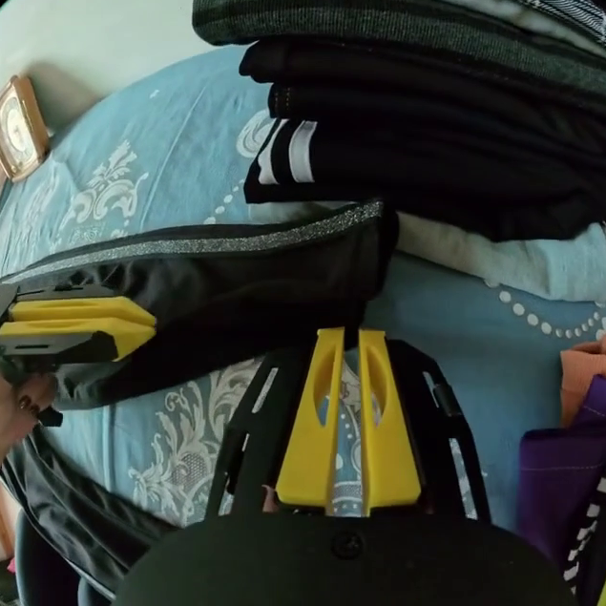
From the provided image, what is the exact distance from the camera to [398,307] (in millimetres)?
212

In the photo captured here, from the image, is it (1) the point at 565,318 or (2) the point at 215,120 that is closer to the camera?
(1) the point at 565,318

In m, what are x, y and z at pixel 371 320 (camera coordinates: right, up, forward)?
(0.056, -0.014, 0.215)

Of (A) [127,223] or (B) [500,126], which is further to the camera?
(A) [127,223]

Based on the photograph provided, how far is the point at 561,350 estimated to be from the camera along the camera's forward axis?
0.164 metres

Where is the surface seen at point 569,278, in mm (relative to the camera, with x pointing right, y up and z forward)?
(228, 31, 158)

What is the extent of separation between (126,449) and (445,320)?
1.174 feet

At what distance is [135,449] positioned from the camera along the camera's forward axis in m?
0.240

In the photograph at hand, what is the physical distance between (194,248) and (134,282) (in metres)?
0.093

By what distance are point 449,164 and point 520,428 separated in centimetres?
21.7

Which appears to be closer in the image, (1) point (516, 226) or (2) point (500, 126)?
(2) point (500, 126)

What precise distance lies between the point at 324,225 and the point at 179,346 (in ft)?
0.564

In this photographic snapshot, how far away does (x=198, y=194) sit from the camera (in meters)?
0.311

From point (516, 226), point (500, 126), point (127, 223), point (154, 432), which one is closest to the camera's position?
point (500, 126)

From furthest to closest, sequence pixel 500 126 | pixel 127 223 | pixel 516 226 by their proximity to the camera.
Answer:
pixel 127 223
pixel 516 226
pixel 500 126

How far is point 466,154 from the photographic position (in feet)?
0.503

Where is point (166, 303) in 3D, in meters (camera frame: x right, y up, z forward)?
(-0.138, 0.002, 0.257)

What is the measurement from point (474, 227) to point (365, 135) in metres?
0.115

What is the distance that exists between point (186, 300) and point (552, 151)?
13.18 inches

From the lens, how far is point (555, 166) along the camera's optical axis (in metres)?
0.129

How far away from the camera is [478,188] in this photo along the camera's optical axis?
156 mm

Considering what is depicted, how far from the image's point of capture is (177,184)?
1.077ft

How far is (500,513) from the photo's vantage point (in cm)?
13.7
